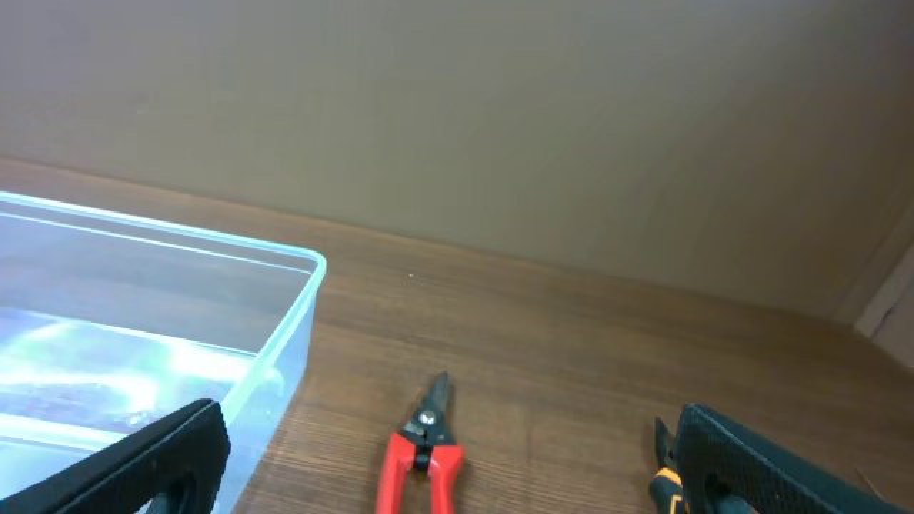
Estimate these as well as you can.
For the jaws to reach the pliers located at column 423, row 449, they need to travel 2.1 centimetres to the left, 17.3 centimetres down and 15.4 centimetres forward.
For the fingertips to be even with the container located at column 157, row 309, the arm must advance 23.6 centimetres.
Measured left/right from the fingertips, the container sits 23.3 centimetres to the left.
